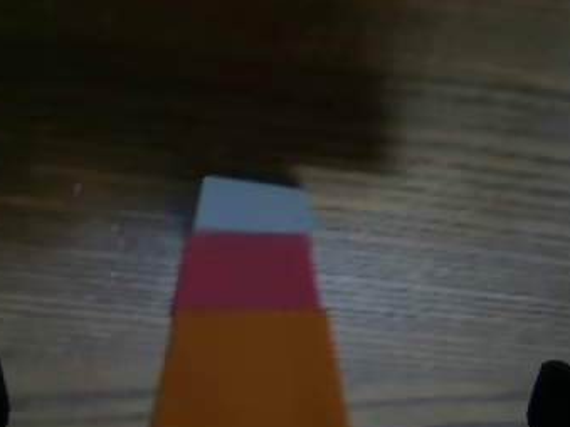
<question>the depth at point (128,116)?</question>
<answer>Point (128,116) has a depth from the camera of 5.0 inches.</answer>
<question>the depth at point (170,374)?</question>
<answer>Point (170,374) has a depth from the camera of 3.1 inches.</answer>
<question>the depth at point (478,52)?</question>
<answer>Point (478,52) has a depth from the camera of 4.9 inches.</answer>
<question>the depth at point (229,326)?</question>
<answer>Point (229,326) has a depth from the camera of 3.5 inches.</answer>
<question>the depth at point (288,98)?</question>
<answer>Point (288,98) has a depth from the camera of 5.0 inches.</answer>
